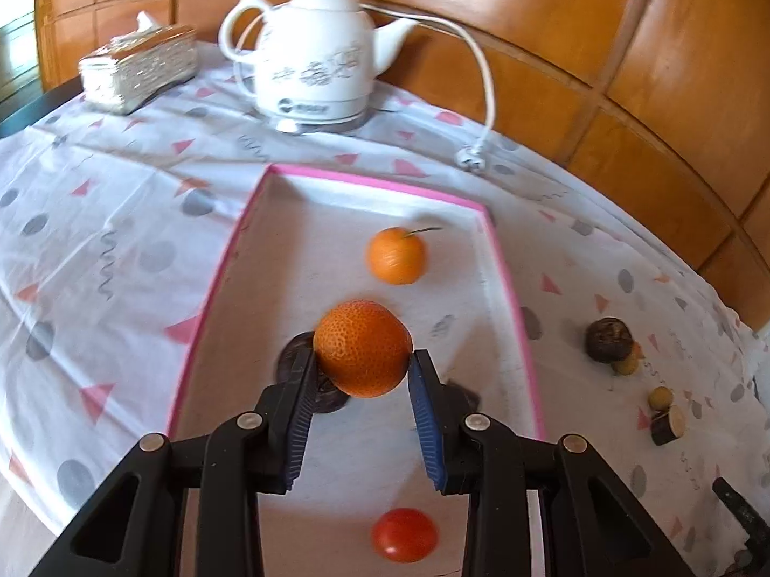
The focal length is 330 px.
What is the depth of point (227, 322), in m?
0.183
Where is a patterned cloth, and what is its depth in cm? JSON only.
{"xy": [81, 234], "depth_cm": 20.3}
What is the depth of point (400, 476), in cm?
14.8
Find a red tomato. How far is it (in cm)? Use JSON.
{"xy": [404, 533], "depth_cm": 11.0}
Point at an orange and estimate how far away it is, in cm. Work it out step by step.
Position in the image: (362, 346)
Edges: (327, 312), (397, 383)
Span in the image = √((397 − 327)² + (383 − 312)²) = 100 px
Real span ≈ 3.7 cm
Depth = focal length × real span ÷ span in the image = 330 × 3.7 ÷ 100 = 12.2 cm
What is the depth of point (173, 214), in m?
0.235
